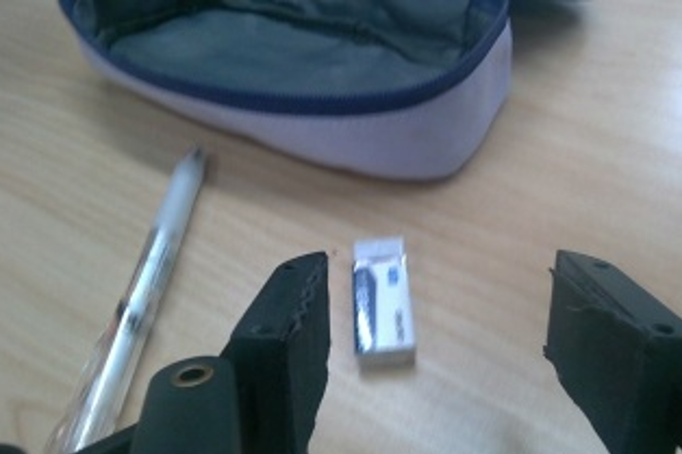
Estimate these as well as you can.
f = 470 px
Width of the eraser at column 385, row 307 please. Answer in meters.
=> 0.017 meters.
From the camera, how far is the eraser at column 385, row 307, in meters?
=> 0.146 meters.
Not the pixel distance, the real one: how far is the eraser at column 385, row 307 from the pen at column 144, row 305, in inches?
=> 3.2 inches.
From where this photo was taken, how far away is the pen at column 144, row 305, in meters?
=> 0.155 meters.
